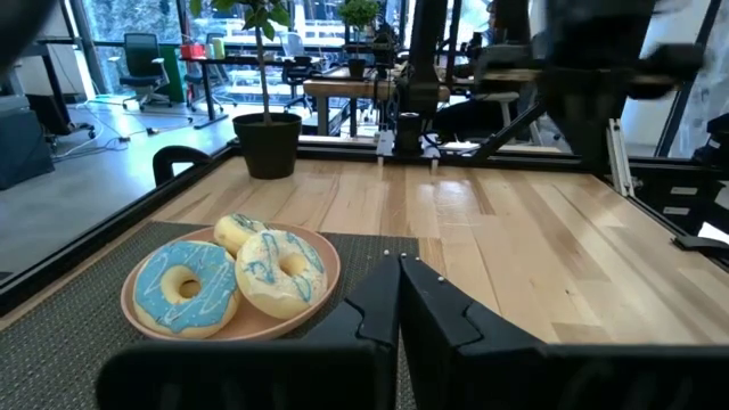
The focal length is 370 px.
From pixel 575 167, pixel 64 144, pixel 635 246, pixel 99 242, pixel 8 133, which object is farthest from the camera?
pixel 64 144

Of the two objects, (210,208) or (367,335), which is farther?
(210,208)

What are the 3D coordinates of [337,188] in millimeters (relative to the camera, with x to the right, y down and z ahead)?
(-49, -34, 612)

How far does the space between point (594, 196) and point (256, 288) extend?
1.863 feet

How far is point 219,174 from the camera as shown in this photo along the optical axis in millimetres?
656

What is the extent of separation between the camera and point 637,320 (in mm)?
336

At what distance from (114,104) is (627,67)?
5.566 m

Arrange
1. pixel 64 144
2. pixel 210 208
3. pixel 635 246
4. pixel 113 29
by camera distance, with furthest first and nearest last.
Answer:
pixel 113 29
pixel 64 144
pixel 210 208
pixel 635 246

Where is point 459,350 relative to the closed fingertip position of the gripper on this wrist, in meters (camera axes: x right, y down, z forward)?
(0.004, 0.003, -0.053)

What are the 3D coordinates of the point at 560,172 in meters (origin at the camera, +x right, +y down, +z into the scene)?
(0.373, -0.071, 0.709)

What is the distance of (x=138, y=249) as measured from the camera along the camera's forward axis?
424mm

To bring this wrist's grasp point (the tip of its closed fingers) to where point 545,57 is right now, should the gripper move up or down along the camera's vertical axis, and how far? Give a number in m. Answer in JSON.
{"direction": "up", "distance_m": 0.151}

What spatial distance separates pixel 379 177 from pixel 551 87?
1.232ft

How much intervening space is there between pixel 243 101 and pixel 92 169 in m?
1.917

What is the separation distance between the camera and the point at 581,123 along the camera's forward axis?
0.317 metres

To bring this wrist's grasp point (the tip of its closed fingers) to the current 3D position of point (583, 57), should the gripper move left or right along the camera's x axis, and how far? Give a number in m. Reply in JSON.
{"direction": "right", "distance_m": 0.172}

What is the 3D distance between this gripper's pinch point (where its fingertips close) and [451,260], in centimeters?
32.7

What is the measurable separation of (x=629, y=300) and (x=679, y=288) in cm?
7.0

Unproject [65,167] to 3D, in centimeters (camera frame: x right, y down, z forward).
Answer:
(-259.7, -35.3, 313.6)

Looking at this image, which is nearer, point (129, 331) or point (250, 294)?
point (250, 294)

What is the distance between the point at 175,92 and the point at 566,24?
16.289ft

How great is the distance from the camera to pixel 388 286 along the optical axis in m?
0.082

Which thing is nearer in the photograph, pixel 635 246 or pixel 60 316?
pixel 60 316

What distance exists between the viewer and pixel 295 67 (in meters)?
3.362

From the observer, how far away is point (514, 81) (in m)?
0.336

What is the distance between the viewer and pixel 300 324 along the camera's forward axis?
291mm

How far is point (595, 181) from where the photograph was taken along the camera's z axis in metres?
0.668
